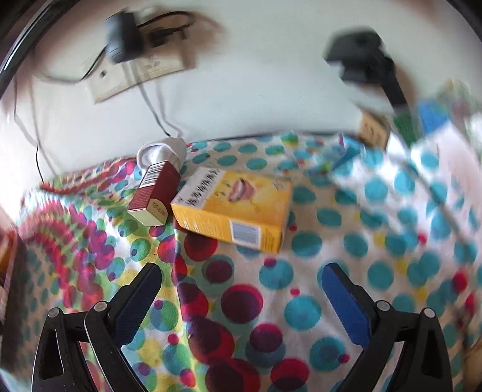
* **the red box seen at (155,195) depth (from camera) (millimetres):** 170
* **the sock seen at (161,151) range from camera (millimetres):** 204
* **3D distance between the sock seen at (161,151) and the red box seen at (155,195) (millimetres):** 61
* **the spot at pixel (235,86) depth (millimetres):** 244
